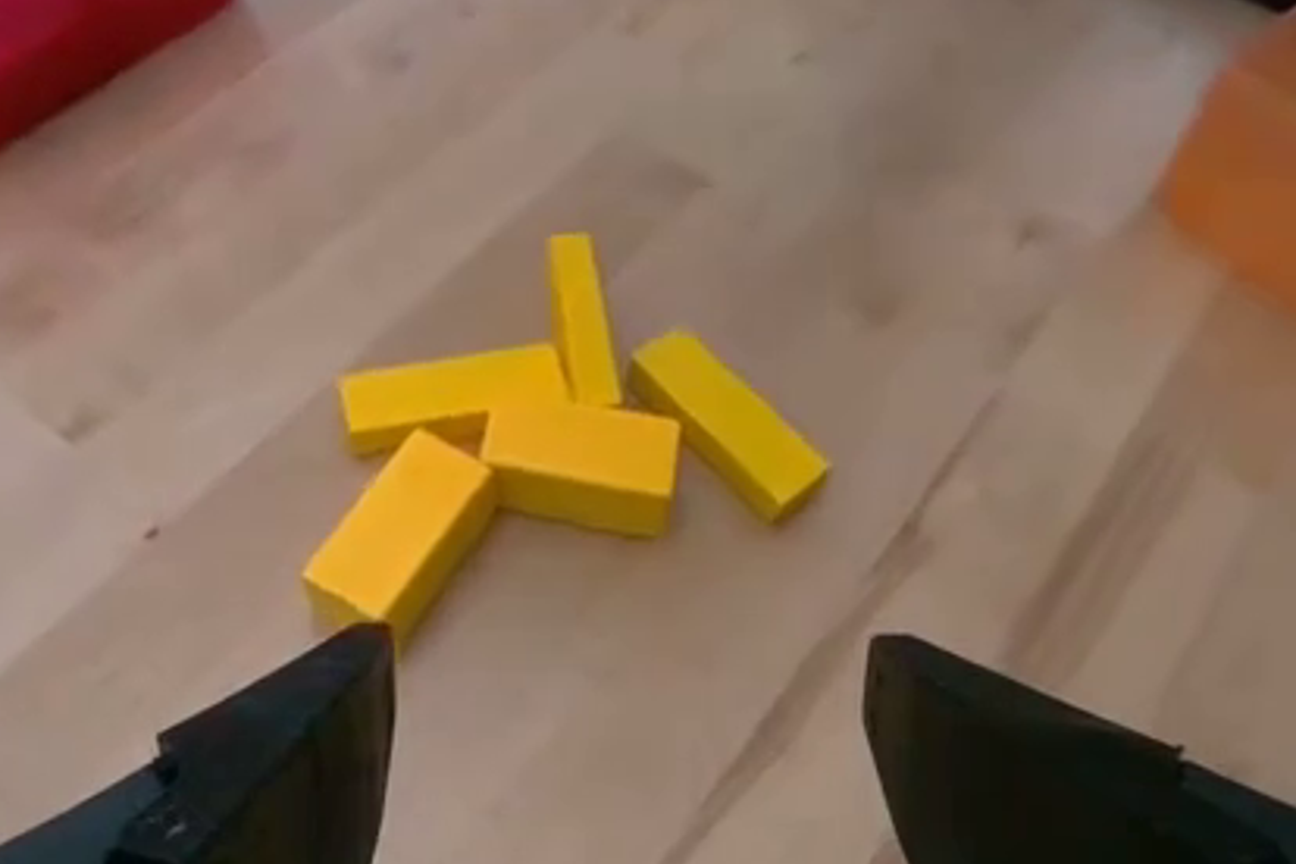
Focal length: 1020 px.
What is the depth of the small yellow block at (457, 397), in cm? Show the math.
True span ≈ 7.3 cm
Endpoints: (346, 415), (563, 381)
Span in pixels = √((563 - 346)² + (415 - 381)²) = 220 px
Distance from the camera = focal length · true span / span in pixels = 1020 · 7.3 / 220 = 33.8 cm
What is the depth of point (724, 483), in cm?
34.7
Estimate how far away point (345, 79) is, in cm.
43.8
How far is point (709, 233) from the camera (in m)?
0.404
